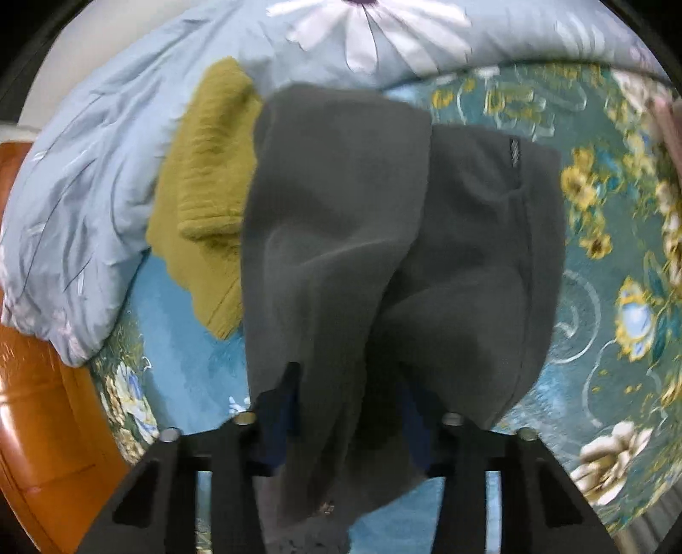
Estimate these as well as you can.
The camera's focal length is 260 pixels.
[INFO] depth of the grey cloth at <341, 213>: 13.3 cm
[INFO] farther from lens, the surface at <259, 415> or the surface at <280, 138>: the surface at <280, 138>
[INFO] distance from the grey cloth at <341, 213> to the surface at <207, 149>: 13.8 cm
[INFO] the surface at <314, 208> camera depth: 13.6 cm
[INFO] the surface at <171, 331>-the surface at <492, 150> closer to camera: the surface at <492, 150>
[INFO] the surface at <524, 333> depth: 15.8 cm
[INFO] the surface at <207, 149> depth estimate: 16.8 cm
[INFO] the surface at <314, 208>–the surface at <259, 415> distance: 10.6 cm
